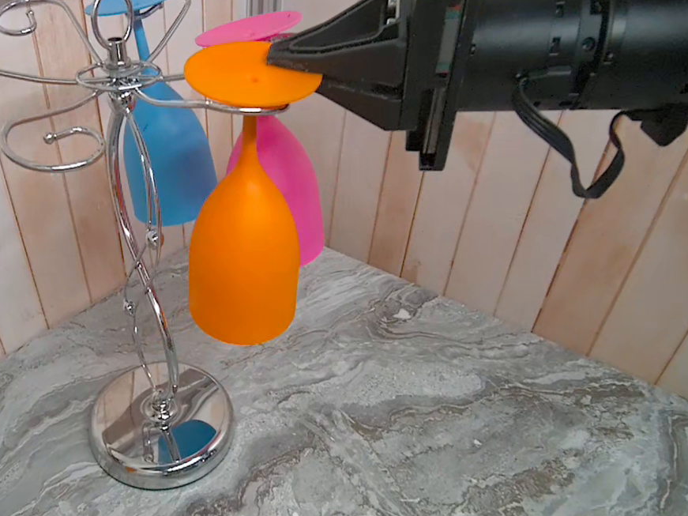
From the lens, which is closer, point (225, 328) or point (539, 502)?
point (225, 328)

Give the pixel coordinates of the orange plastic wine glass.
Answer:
(245, 256)

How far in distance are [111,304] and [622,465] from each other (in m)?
0.57

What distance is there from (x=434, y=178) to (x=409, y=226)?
0.08m

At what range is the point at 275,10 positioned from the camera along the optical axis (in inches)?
31.11

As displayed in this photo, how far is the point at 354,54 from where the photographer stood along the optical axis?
294 mm

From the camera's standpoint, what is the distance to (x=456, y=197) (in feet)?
2.57

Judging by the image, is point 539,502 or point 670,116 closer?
point 670,116

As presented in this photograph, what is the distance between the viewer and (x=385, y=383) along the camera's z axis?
23.80 inches

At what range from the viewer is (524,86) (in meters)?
0.30

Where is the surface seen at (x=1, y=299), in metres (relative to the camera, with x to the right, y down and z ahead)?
(-0.407, 0.043, 0.555)

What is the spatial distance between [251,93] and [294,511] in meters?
0.34

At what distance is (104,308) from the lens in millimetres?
640

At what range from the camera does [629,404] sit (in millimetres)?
635

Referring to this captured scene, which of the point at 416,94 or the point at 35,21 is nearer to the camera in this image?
the point at 416,94

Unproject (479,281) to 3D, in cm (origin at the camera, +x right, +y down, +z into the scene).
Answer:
(17.3, 3.5, 81.1)

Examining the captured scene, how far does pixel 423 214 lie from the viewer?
0.81 meters

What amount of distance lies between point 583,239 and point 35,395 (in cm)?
65.5
